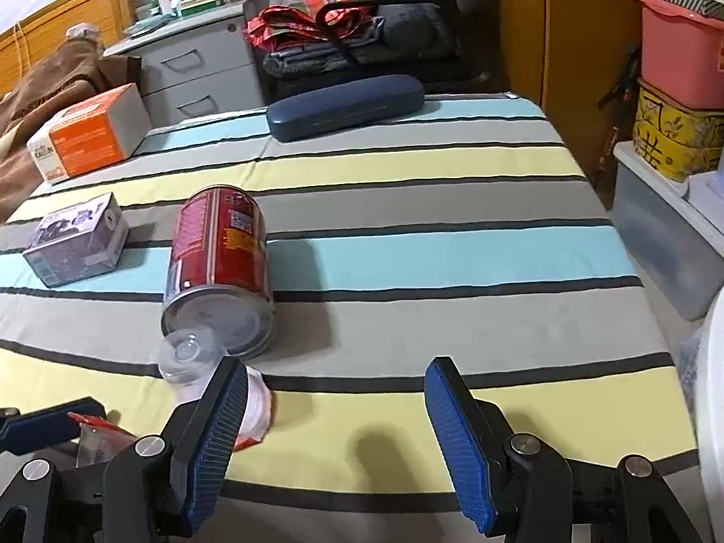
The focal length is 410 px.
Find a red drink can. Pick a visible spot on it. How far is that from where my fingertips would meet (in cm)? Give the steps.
Where the fingertips would meet: pixel (333, 379), depth: about 12.9 cm
Red drink can: pixel (218, 286), depth: about 15.4 cm
Forward = object depth - fingertip depth = 15.4 - 12.9 = 2.5 cm
Right of the fingertips: about -4.5 cm
Down from the fingertips: about -2.9 cm
Straight-line distance = sqrt(forward^2 + right^2 + down^2) = sqrt(2.5^2 + (-4.5)^2 + (-2.9)^2) = 5.9 cm
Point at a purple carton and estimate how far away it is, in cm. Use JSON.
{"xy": [76, 242], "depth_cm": 23.1}
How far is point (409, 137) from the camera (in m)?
0.317
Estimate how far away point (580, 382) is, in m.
0.143
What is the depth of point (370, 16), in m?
0.738
